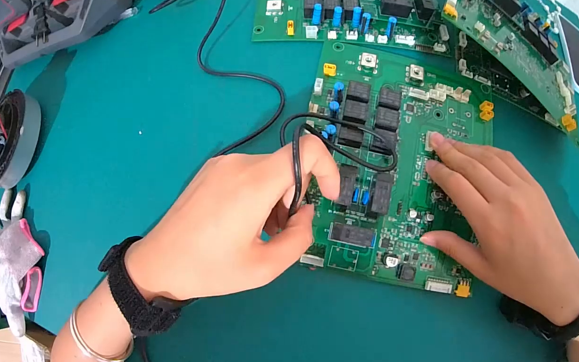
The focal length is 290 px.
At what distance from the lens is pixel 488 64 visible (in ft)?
0.77

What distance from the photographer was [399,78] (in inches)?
9.47

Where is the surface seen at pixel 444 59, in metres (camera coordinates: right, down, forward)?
(0.156, -0.127, 0.246)

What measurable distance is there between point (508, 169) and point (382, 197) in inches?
3.87

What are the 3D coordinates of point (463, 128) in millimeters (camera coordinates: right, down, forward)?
(157, -51, 226)

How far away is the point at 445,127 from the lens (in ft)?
0.75

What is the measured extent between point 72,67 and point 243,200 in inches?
13.53

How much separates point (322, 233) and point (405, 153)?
0.10 metres

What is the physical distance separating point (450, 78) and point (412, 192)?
0.406ft

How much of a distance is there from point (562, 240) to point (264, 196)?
0.21 m

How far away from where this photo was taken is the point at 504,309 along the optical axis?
0.594ft

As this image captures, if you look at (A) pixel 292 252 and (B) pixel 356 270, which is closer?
(A) pixel 292 252

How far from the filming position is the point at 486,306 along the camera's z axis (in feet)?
0.62

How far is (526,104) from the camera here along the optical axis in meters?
0.23

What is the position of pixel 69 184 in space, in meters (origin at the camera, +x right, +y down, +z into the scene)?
(-0.238, -0.003, 0.247)

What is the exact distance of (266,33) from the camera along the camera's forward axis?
261 millimetres

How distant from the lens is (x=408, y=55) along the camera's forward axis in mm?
249

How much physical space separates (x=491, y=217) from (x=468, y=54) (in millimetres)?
188

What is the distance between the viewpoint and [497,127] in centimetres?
22.4
